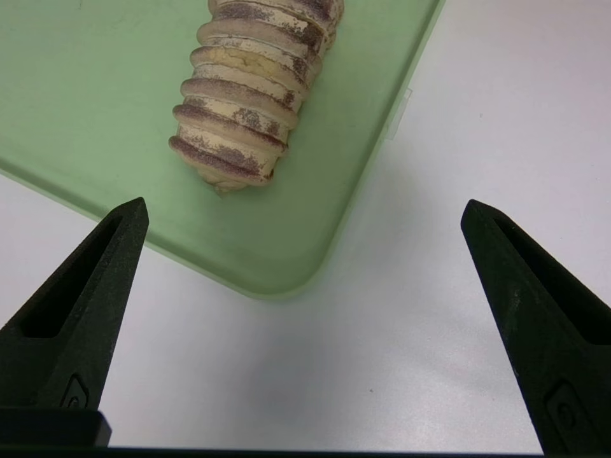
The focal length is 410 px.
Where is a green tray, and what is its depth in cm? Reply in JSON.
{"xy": [33, 81], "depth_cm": 27.4}
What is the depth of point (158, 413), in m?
0.236
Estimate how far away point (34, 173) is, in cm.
26.6
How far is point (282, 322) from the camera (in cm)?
22.8
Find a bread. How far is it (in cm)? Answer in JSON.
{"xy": [265, 39], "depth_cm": 20.1}
